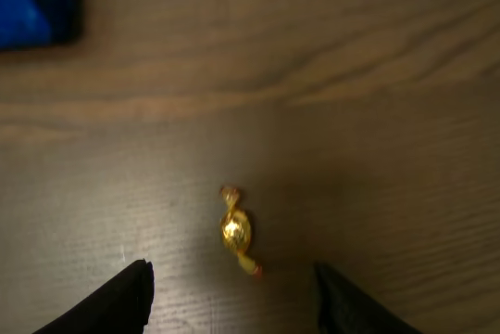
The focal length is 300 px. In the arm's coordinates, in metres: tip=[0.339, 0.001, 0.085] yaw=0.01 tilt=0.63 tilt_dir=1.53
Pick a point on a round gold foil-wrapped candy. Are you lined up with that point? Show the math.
Round gold foil-wrapped candy: pixel (235, 226)
Going straight down, the gripper lands at: (232, 239)
Error right in the picture: about 0.002 m
Error up in the picture: about 0.008 m
Picture right, in the arm's axes = (cos(yaw), sin(yaw)) = (cos(0.01), sin(0.01)) = (1.000, 0.010)
Picture up, in the arm's axes = (-sin(yaw), cos(yaw)) = (-0.010, 1.000)
Move = error right * picture right + error up * picture up = 0.002 * (1.000, 0.010) + 0.008 * (-0.010, 1.000) = (0.002, 0.008) m
Target = tip + move = (0.339, 0.001) + (0.002, 0.008) = (0.341, 0.009) m
Length of the move = sqrt(0.002^2 + 0.008^2) = 0.008 m
Lined up (within 0.02 m)? 0.008 < 0.02, so yes
